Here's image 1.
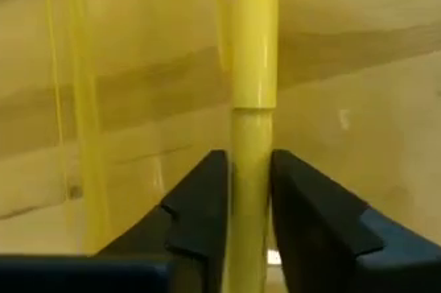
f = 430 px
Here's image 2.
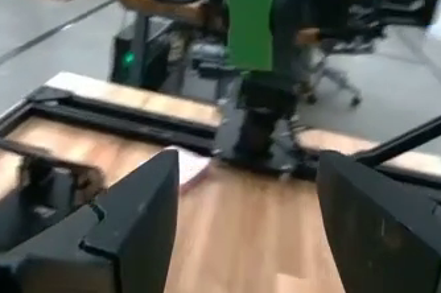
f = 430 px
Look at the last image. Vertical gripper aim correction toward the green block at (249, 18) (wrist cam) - Up.
